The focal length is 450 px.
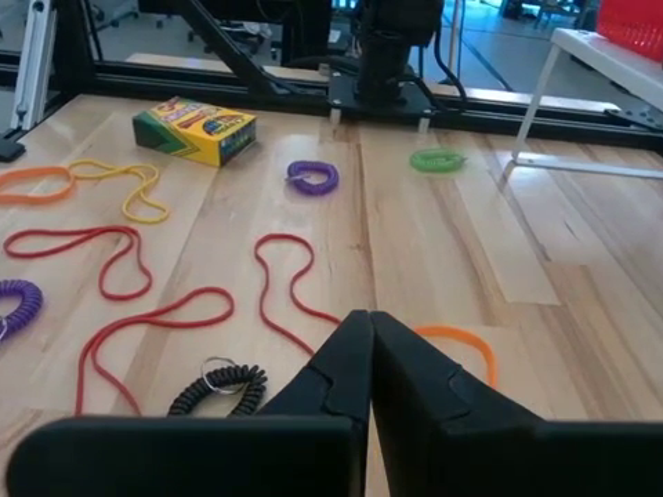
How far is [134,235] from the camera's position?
330 millimetres

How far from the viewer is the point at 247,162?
43.8 centimetres

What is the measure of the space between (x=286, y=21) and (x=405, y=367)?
0.968m

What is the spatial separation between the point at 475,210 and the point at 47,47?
46.6cm

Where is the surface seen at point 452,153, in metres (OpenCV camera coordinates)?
(0.133, -0.104, 0.490)

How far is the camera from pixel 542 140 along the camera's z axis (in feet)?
1.846

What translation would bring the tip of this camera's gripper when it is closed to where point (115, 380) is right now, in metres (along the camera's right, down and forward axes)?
(-0.124, 0.050, 0.124)

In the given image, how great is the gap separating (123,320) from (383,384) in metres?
0.225

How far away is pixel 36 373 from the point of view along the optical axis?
232 mm

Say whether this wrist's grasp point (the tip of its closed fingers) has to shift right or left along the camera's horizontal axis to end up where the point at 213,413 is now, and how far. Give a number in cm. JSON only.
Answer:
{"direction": "left", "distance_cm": 7.0}

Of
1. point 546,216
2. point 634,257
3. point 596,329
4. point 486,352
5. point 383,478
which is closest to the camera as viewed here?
point 383,478

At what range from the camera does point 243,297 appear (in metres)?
0.291

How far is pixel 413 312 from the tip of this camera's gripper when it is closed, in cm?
19.3

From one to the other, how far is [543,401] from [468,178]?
0.264 m

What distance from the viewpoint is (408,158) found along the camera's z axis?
484 millimetres

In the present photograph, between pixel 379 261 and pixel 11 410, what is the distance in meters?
0.236

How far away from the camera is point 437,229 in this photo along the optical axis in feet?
1.239

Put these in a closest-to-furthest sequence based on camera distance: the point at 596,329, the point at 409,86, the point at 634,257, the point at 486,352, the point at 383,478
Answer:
the point at 383,478 → the point at 486,352 → the point at 596,329 → the point at 634,257 → the point at 409,86

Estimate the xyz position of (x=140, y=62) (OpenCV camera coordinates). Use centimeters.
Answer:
(-25.0, -24.3, 58.3)

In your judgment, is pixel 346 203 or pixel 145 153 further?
pixel 145 153

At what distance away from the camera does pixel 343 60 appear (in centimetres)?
61.1

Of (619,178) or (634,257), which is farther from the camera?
(619,178)

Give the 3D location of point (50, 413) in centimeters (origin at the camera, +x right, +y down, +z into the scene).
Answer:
(-13.6, 8.0, 21.5)

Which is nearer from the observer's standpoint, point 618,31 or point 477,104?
point 618,31

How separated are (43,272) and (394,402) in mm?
293

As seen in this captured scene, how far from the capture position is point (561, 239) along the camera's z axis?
0.386 m

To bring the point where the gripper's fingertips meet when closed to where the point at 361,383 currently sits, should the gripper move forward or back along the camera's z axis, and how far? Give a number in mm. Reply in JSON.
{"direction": "back", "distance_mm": 40}
